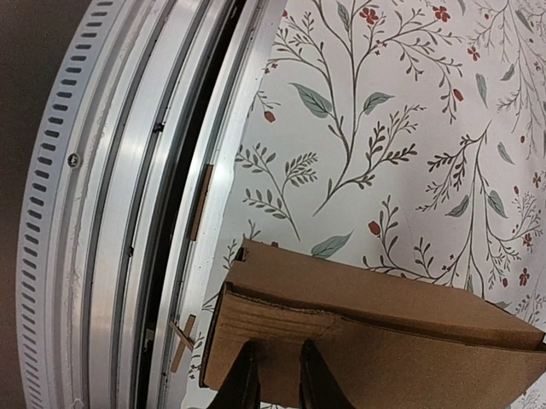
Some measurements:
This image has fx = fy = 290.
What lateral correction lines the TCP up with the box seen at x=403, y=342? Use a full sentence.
The left/right displacement of the box relative to the tool tip is 0.047 m right.
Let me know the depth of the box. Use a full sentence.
Looking through the camera, the box is about 0.094 m away.
